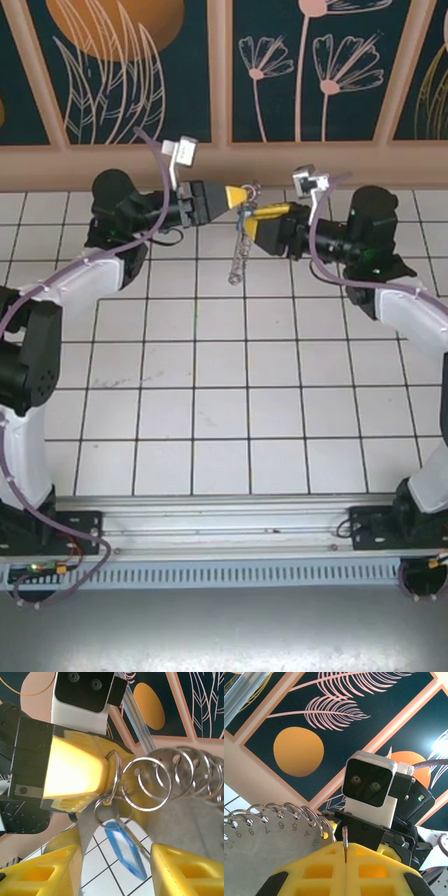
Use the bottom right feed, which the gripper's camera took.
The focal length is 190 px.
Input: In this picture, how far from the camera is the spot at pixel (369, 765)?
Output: about 16.0 cm
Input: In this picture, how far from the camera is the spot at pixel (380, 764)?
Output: about 15.7 cm
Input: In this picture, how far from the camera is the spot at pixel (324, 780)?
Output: about 69.2 cm
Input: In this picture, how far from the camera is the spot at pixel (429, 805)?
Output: about 25.1 cm
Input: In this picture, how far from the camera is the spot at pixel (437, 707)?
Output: about 62.0 cm
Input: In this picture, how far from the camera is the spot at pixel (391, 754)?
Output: about 66.6 cm
